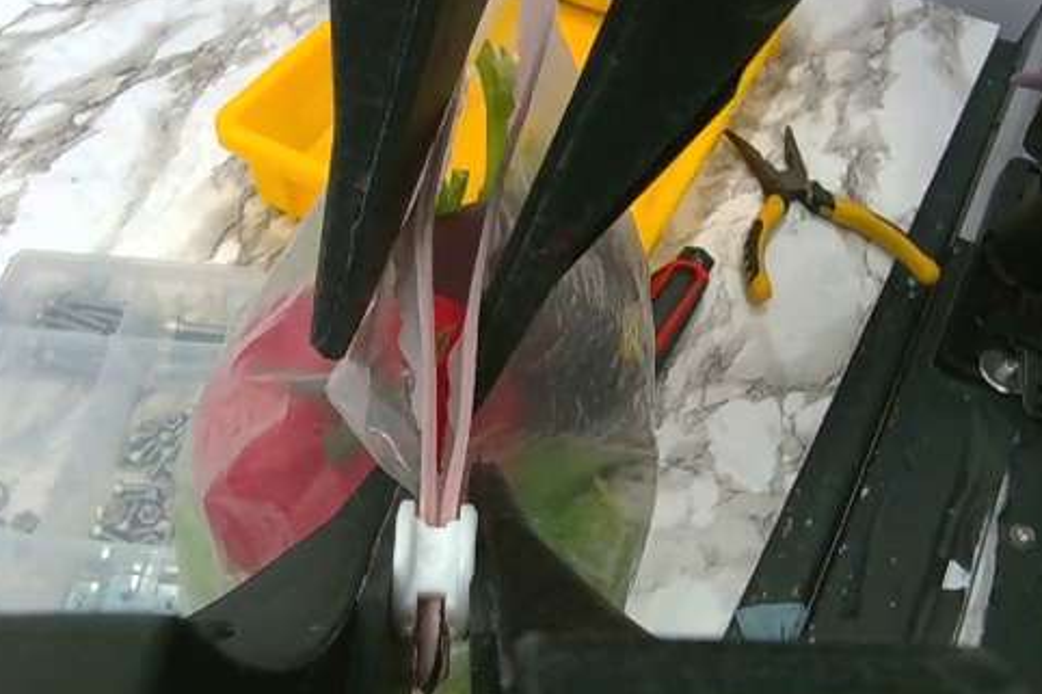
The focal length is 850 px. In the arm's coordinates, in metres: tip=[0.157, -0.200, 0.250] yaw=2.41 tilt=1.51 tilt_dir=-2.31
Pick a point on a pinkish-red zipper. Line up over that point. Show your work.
Pinkish-red zipper: pixel (431, 403)
Where the gripper would land: (438, 484)
Offset right in the image ≈ -0.001 m
Offset up in the image ≈ -0.001 m
Image right, in the arm's axes = (cos(yaw), sin(yaw)) = (cos(2.41), sin(2.41)) = (-0.744, 0.668)
Image up, in the arm's axes = (-sin(yaw), cos(yaw)) = (-0.668, -0.744)
Move = offset right × image right + offset up × image up = -0.001 × (-0.744, 0.668) + (-0.001) × (-0.668, -0.744) = (0.001, 0.000) m
Goal = tip + move = (0.157, -0.200) + (0.001, 0.000) = (0.158, -0.200) m
Distance to move = √(0.001² + 0.000²) = 0.001 m
Already lined up (within 0.02 m)? 0.001 < 0.02, so yes
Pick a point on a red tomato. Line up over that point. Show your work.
Red tomato: pixel (264, 433)
Where the gripper would land: (438, 484)
Offset right in the image ≈ -0.036 m
Offset up in the image ≈ 0.019 m
Image right, in the arm's axes = (cos(yaw), sin(yaw)) = (cos(2.41), sin(2.41)) = (-0.744, 0.668)
Image up, in the arm's axes = (-sin(yaw), cos(yaw)) = (-0.668, -0.744)
Move = offset right × image right + offset up × image up = -0.036 × (-0.744, 0.668) + 0.019 × (-0.668, -0.744) = (0.014, -0.038) m
Goal = tip + move = (0.157, -0.200) + (0.014, -0.038) = (0.171, -0.238) m
Distance to move = √(0.014² + (-0.038)²) = 0.040 m
Already lined up (within 0.02 m)? 0.040 ≥ 0.02, so no
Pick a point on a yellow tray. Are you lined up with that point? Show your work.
Yellow tray: pixel (271, 130)
Where the gripper would land: (438, 484)
Offset right in the image ≈ -0.107 m
Offset up in the image ≈ 0.336 m
Image right, in the arm's axes = (cos(yaw), sin(yaw)) = (cos(2.41), sin(2.41)) = (-0.744, 0.668)
Image up, in the arm's axes = (-sin(yaw), cos(yaw)) = (-0.668, -0.744)
Move = offset right × image right + offset up × image up = -0.107 × (-0.744, 0.668) + 0.336 × (-0.668, -0.744) = (-0.145, -0.321) m
Goal = tip + move = (0.157, -0.200) + (-0.145, -0.321) = (0.012, -0.521) m
Distance to move = √((-0.145)² + (-0.321)²) = 0.352 m
Lined up (within 0.02 m)? 0.352 ≥ 0.02, so no
